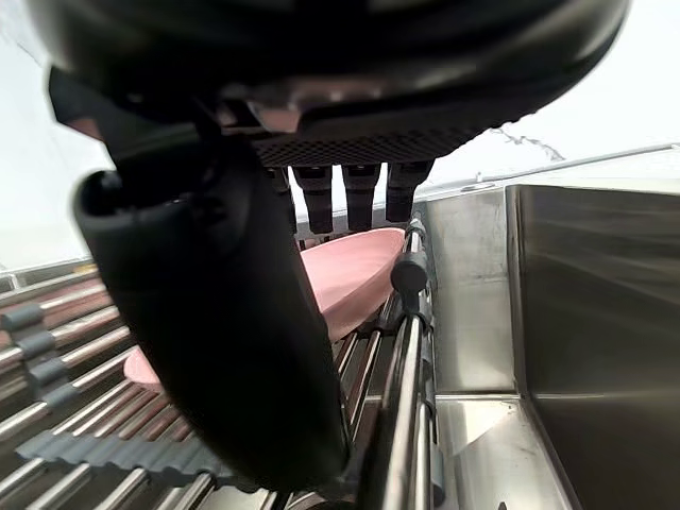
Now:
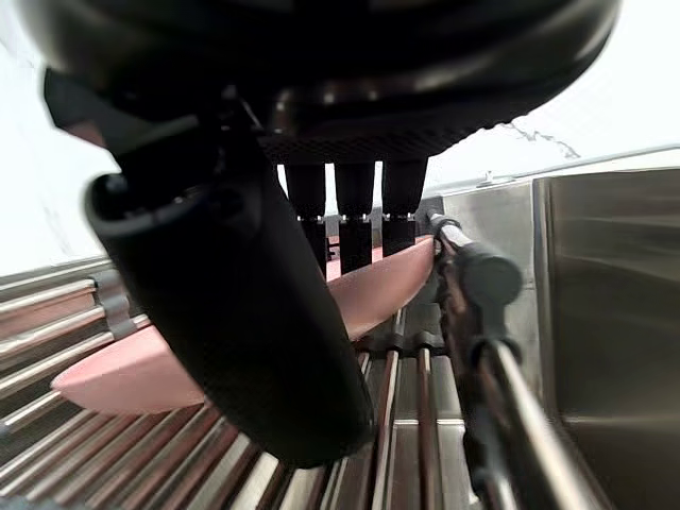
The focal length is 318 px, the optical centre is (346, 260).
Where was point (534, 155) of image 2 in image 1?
[521, 158]
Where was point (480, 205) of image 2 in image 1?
[460, 209]
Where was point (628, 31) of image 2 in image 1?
hidden
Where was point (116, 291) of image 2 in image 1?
hidden
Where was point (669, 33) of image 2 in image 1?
[651, 41]
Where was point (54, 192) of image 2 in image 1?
hidden
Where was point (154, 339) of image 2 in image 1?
hidden
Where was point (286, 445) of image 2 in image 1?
on the gripper
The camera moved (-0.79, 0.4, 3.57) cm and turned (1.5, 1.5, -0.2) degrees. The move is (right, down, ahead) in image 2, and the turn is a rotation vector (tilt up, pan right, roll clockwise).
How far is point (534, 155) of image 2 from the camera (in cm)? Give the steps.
Match in image 1: (521, 158)
Lens distortion: small
Corrected for the turn = (521, 158) rotated by (-1.5, -1.5, 0.2) degrees = (509, 169)
Disparity in x = 509 - 534 = -25 px
Pixels from centre = 509 - 346 = 163 px
Depth = (focal length · move right - pixels from centre · move ahead) / disparity = (318 · (-0.79) - 163 · 3.57) / (-25) = (-251.22 - 581.91) / (-25) = -833.13 / (-25) = 33.3 cm
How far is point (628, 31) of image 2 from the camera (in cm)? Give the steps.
Match in image 1: hidden, so can't triangulate
Depth ≈ 30.1 cm
